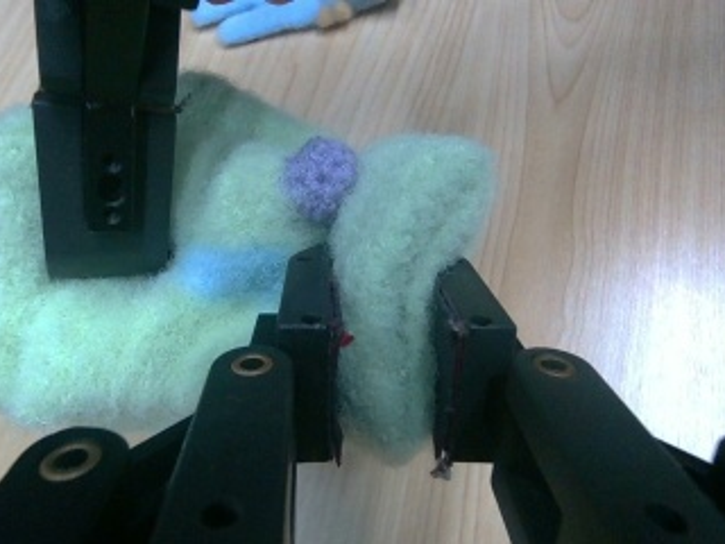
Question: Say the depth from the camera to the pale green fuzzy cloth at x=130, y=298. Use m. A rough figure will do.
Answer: 0.10 m

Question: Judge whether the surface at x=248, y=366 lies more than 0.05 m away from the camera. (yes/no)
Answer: yes

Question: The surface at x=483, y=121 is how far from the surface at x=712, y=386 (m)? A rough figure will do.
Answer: 0.13 m

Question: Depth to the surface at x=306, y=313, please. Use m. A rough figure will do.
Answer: 0.08 m

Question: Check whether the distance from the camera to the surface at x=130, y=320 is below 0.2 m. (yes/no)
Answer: yes

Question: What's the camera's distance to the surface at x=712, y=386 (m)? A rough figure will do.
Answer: 0.16 m

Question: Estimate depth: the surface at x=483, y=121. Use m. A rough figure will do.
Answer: 0.21 m

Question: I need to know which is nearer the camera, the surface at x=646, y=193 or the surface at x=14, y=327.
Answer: the surface at x=14, y=327

